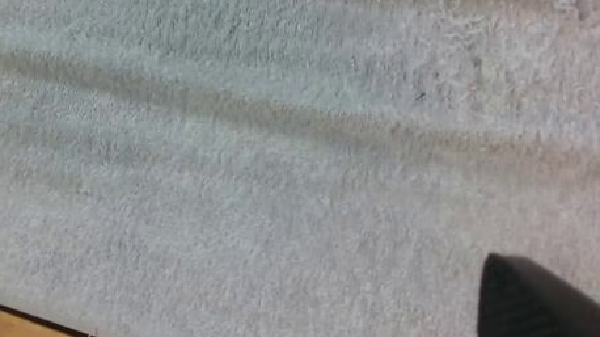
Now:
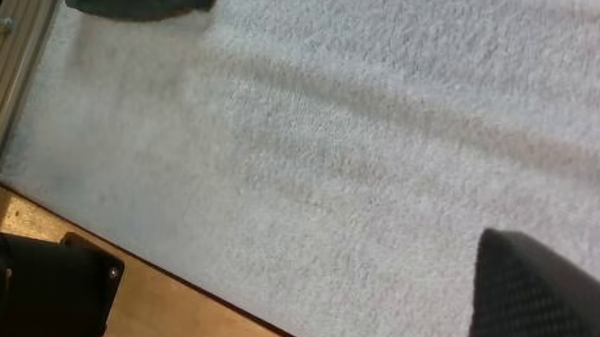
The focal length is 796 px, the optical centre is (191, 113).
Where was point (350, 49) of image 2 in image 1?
[108, 34]
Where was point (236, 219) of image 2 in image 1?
[8, 219]
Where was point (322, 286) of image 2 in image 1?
[97, 274]
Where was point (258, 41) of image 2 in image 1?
[18, 33]
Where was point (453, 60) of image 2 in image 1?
[203, 38]
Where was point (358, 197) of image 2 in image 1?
[125, 181]
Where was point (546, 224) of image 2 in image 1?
[293, 185]
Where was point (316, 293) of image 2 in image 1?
[91, 282]
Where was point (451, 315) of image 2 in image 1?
[217, 283]
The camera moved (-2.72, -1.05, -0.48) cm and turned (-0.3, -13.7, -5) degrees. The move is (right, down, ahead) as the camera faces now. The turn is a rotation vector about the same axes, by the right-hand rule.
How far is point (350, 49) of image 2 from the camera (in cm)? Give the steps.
Same point in image 1: (108, 34)
Lens distortion: small
Corrected for the turn = (108, 34) rotated by (0.3, 13.7, 5) degrees = (307, 31)
Disparity in x = 307 - 350 = -43 px
Pixels from centre = 307 - 191 = 116 px
Depth = (focal length · move right - pixels from centre · move ahead) / disparity = (796 · (-2.72) - 116 · (-0.48)) / (-43) = (-2165.12 - (-55.68)) / (-43) = -2109.44 / (-43) = 49.1 cm
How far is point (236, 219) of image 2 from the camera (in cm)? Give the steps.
Same point in image 1: (8, 219)
Lens distortion: small
Corrected for the turn = (8, 219) rotated by (0.3, 13.7, 5) degrees = (193, 204)
Disparity in x = 193 - 236 = -43 px
Pixels from centre = 193 - 191 = 2 px
Depth = (focal length · move right - pixels from centre · move ahead) / disparity = (796 · (-2.72) - 2 · (-0.48)) / (-43) = (-2165.12 - (-0.96)) / (-43) = -2164.16 / (-43) = 50.3 cm
